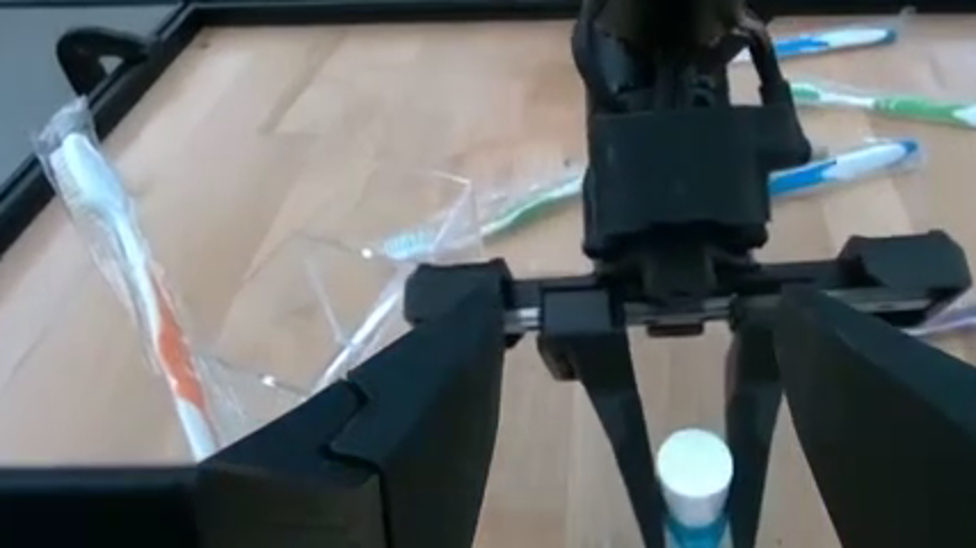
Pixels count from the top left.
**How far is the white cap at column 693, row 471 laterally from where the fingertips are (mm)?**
For the white cap at column 693, row 471: 27 mm right.

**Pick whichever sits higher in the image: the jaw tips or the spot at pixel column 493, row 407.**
The jaw tips are higher in the image.

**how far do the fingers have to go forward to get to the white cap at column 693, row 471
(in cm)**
7.9 cm more.

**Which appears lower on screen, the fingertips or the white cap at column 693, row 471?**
The white cap at column 693, row 471 is lower in the shot.

